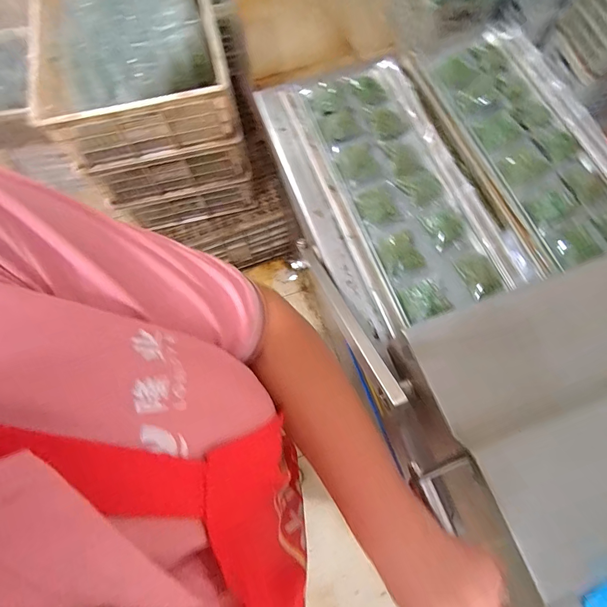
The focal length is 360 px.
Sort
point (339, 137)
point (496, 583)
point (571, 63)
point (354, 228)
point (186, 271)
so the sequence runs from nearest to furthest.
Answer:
1. point (186, 271)
2. point (496, 583)
3. point (354, 228)
4. point (339, 137)
5. point (571, 63)

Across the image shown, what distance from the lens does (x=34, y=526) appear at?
0.123 m

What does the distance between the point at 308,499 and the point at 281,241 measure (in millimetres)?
967

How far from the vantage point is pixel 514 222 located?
655 mm

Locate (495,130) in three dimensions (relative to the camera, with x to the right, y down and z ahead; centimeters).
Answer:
(38.7, -34.9, 72.0)

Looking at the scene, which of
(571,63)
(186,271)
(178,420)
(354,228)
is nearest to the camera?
(178,420)

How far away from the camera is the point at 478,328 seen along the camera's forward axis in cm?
40.7

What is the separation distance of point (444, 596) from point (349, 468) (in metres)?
0.108

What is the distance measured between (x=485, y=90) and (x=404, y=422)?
2.351 feet

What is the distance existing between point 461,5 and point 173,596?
237.2 cm

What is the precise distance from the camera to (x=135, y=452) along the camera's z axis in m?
0.165

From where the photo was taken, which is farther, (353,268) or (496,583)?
(353,268)

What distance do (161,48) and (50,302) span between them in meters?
1.044

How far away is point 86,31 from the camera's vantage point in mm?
975

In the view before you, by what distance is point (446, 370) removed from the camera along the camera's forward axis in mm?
395

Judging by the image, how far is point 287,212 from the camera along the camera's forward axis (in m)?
1.287

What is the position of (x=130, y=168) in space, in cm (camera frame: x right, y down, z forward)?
(-47.7, -37.3, 98.7)

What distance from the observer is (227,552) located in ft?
0.640

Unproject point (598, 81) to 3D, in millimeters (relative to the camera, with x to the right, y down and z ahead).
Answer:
(1253, -944, 1520)

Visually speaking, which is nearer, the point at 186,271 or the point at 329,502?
the point at 186,271

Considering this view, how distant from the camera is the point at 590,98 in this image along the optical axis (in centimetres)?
156.2

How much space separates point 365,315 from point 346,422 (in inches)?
13.91

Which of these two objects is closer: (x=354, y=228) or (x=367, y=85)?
(x=354, y=228)
